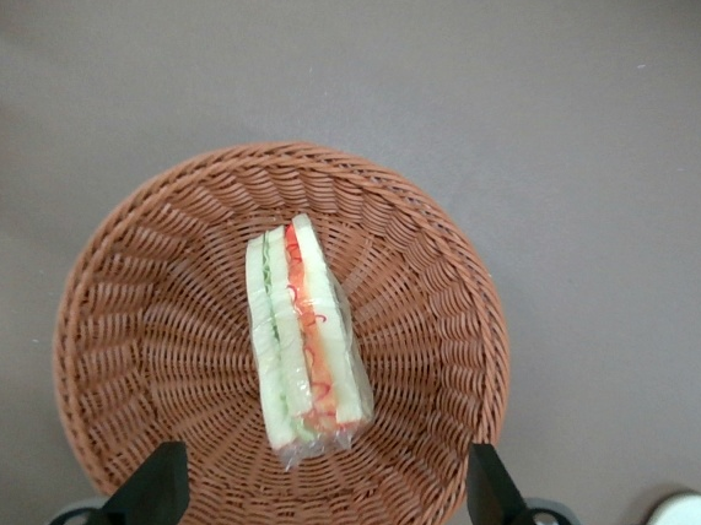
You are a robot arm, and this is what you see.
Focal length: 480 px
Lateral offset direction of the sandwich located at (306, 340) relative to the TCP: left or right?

left

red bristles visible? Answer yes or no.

no

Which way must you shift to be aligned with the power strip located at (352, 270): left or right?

No power strip in view, so I can't say.

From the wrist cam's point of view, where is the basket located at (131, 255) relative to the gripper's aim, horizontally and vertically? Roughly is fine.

left 14 centimeters, then up 5 centimeters

